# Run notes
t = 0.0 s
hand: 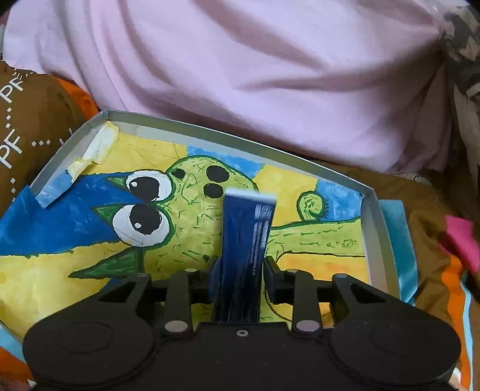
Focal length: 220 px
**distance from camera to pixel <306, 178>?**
Approx. 256 millimetres.

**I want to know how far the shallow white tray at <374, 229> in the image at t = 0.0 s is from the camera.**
Approx. 226 millimetres.

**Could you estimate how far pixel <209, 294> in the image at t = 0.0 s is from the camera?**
Approx. 96 millimetres.

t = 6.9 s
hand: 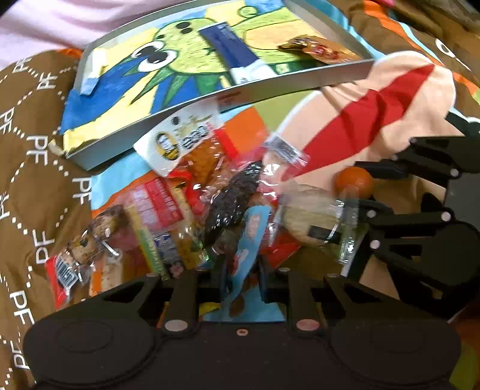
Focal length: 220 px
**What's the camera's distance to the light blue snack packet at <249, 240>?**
Approx. 138 millimetres.

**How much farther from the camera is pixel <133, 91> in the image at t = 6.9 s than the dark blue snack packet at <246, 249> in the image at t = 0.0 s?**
87 millimetres.

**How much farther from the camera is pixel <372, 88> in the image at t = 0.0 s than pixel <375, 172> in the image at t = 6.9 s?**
97 millimetres.

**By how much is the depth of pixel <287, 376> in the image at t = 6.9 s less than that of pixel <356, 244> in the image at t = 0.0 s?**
187 millimetres.

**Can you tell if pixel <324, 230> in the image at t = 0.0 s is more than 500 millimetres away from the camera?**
Nope.

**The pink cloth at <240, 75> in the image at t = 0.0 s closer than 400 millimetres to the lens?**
Yep.

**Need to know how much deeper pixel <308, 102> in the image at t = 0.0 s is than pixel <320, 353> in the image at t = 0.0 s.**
Approx. 224 millimetres.

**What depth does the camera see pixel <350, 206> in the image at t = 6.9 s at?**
Approx. 170 millimetres.

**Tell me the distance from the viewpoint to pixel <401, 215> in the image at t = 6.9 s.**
Approx. 131 millimetres.

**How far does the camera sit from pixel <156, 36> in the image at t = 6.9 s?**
Approx. 258 millimetres.

